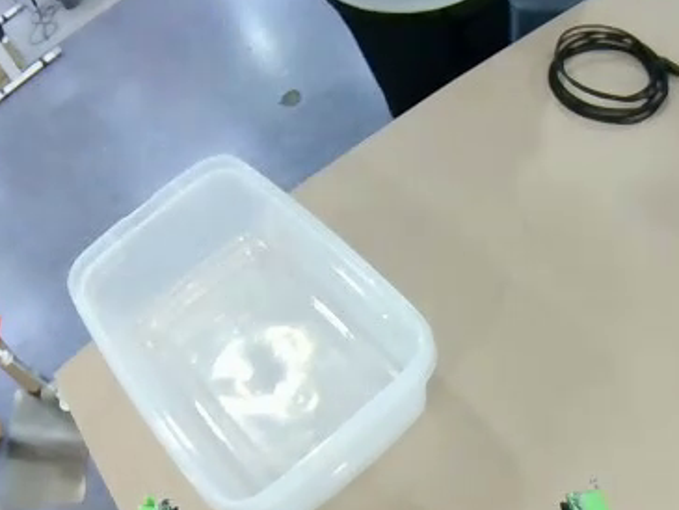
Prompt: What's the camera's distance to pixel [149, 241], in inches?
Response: Roughly 26.0 in.

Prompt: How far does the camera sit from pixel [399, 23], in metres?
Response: Its depth is about 0.958 m.

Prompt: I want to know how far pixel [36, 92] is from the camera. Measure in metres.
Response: Roughly 2.977 m from the viewpoint.

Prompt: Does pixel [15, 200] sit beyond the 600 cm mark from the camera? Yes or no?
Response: No

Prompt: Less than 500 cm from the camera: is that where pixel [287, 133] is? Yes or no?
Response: Yes

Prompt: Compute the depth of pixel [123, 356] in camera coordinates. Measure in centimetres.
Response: Its depth is about 57.1 cm.

